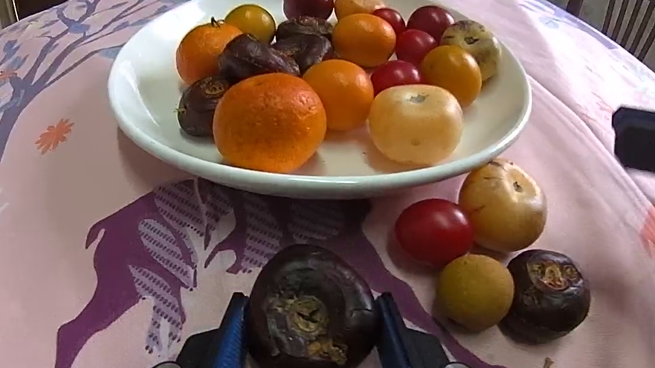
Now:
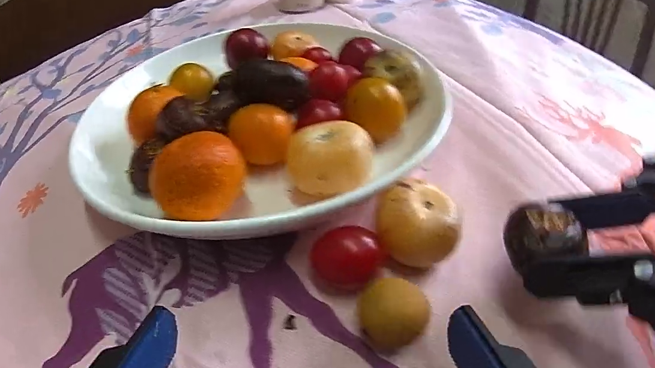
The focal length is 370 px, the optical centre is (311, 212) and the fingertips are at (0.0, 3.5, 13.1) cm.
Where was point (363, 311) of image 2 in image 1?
[441, 293]
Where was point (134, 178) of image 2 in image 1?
[185, 119]
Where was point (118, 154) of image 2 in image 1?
[165, 91]
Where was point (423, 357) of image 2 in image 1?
[500, 348]
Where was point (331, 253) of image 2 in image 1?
[418, 226]
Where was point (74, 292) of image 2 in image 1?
[101, 244]
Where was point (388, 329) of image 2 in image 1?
[470, 314]
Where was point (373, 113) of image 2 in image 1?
[452, 84]
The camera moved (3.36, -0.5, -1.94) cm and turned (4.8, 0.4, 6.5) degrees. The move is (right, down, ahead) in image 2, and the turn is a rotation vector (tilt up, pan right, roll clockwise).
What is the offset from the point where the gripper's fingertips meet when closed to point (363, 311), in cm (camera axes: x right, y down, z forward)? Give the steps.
Same point in image 1: (441, 293)
Lens distortion: too large to triangulate
Depth by eye ≈ 13.7 cm
Right of the camera ≈ 2.0 cm
Down from the camera ≈ 3.8 cm
From the fingertips = (right, down, depth) - fingertips = (2.0, 3.8, 13.7) - (0.0, 3.5, 13.1) = (2.0, 0.3, 0.6) cm
Would the fingertips close on that exact spot? maybe
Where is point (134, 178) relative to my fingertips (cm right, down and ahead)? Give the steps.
Same point in image 1: (185, 119)
Lens distortion: too large to triangulate
Depth by eye ≈ 19.4 cm
Right of the camera ≈ -10.1 cm
Down from the camera ≈ -2.0 cm
From the fingertips = (right, down, depth) - fingertips = (-10.1, -2.0, 19.4) - (0.0, 3.5, 13.1) = (-10.1, -5.5, 6.3) cm
Would the fingertips close on that exact spot? no
